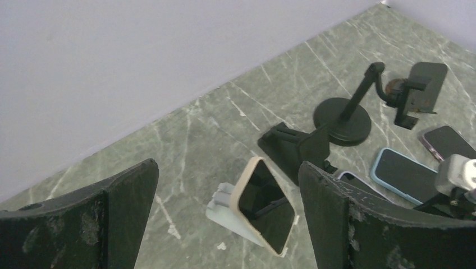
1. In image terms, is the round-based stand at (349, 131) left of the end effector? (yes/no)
no
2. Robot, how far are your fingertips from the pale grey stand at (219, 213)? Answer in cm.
24.9 cm
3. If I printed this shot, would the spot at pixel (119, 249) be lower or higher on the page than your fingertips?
lower
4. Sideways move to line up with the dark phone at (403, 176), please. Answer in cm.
right 29.4 cm
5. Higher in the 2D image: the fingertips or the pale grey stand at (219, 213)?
the fingertips
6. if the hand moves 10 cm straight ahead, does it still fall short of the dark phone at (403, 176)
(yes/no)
yes
